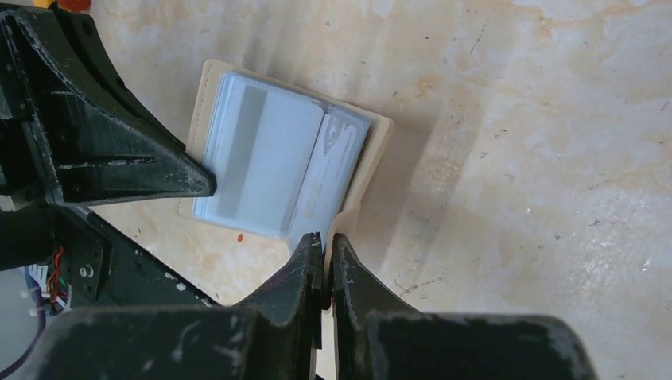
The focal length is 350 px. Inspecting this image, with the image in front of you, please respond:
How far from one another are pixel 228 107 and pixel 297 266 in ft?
0.429

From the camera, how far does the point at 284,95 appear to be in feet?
0.646

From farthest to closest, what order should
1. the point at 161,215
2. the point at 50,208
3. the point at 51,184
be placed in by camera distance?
the point at 50,208 > the point at 161,215 > the point at 51,184

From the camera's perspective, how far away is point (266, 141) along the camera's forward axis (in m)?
0.204

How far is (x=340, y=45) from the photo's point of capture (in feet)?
0.702

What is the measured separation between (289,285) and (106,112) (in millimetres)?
157

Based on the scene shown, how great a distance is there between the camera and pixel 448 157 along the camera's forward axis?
0.627 ft

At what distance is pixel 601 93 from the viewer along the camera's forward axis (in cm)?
15.8

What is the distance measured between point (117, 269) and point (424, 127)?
12.68 inches

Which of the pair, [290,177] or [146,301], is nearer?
[290,177]

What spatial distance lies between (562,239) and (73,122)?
0.263m

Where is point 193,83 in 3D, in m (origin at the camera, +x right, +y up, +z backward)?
(-0.113, 0.085, -0.272)

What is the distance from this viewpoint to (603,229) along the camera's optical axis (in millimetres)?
162

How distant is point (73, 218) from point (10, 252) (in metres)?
0.057

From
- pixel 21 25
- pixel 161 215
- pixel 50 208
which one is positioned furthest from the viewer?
pixel 50 208

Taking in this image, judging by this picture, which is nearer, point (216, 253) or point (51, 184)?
point (51, 184)

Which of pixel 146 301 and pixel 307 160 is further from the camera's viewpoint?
pixel 146 301

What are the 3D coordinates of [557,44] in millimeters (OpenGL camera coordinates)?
(107, 70, -164)

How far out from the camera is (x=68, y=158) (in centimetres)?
18.6

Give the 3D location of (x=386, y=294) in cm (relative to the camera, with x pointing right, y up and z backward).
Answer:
(1.2, -2.5, -8.3)

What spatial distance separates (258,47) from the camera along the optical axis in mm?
242

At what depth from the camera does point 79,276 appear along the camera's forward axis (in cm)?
35.1

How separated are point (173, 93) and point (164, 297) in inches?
7.09
